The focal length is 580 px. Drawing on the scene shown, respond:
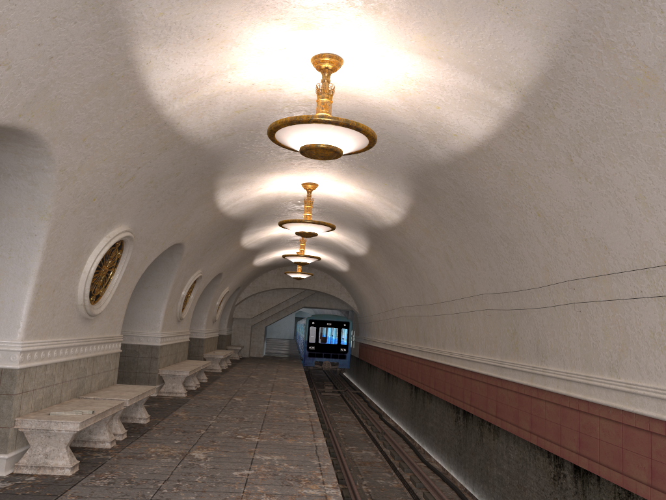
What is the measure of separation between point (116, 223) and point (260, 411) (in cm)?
468

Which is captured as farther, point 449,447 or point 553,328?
point 449,447

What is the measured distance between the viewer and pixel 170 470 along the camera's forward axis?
5.88m

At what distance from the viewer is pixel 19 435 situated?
5604 millimetres

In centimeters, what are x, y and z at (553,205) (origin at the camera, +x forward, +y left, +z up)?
(567, -217, 44)

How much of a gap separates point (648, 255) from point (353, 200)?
257 inches

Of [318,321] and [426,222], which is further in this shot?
[318,321]

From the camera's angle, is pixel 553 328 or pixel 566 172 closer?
pixel 566 172

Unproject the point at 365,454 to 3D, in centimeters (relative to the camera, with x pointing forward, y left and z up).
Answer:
(1256, -70, -444)

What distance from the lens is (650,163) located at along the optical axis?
13.6ft

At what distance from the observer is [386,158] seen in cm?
787

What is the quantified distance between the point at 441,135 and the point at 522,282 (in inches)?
86.3

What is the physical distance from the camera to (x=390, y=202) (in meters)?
9.73

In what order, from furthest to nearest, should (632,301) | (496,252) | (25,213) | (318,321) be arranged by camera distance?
(318,321) → (496,252) → (25,213) → (632,301)

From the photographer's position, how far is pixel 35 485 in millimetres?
5104

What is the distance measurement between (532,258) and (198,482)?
433cm

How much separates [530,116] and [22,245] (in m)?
4.80

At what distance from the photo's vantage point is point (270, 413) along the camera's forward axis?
9972 mm

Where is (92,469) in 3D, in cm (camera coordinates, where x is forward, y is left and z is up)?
(575, 240, -218)

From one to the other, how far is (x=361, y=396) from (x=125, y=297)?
1469 centimetres

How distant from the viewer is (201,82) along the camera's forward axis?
17.7 ft

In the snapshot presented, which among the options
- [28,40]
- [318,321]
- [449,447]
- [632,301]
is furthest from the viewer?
[318,321]

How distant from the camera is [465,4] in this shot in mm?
4114
